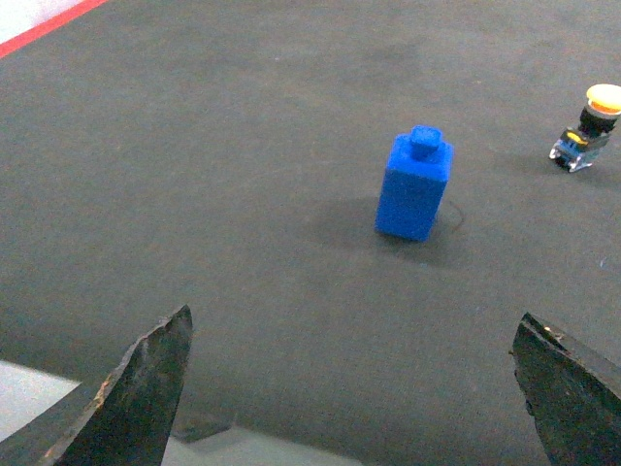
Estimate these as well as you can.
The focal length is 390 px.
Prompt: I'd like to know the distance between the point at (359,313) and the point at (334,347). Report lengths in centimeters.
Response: Somewhere around 3.3 centimetres.

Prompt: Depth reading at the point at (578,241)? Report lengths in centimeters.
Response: Depth: 34.1 centimetres.

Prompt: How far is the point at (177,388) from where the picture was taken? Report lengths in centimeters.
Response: That's 9.1 centimetres.

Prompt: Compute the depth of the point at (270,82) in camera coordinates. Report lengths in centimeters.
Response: About 52.1 centimetres from the camera.

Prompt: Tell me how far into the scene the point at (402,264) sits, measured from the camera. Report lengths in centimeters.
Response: Depth: 32.0 centimetres.

